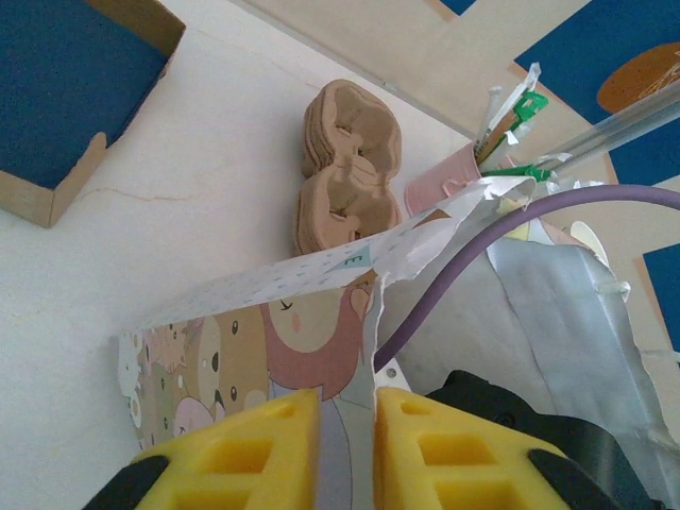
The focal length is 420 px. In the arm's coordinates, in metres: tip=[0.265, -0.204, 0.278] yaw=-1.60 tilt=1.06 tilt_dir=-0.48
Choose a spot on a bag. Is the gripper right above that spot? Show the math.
Bag: at (235, 339)
Spot straight below the gripper: (347, 409)
Gap right in the picture ≈ -0.010 m
Gap up in the picture ≈ 0.025 m
Picture right, in the arm's axes = (cos(yaw), sin(yaw)) = (cos(-1.60), sin(-1.60)) = (-0.029, -1.000)
Picture up, in the arm's axes = (-sin(yaw), cos(yaw)) = (1.000, -0.029)
Move = gap right × picture right + gap up × picture up = -0.010 × (-0.029, -1.000) + 0.025 × (1.000, -0.029) = (0.025, 0.009) m
Goal = tip + move = (0.265, -0.204) + (0.025, 0.009) = (0.290, -0.195) m
Distance to move = √(0.025² + 0.009²) = 0.027 m
Lined up (within 0.02 m)? 0.027 ≥ 0.02, so no
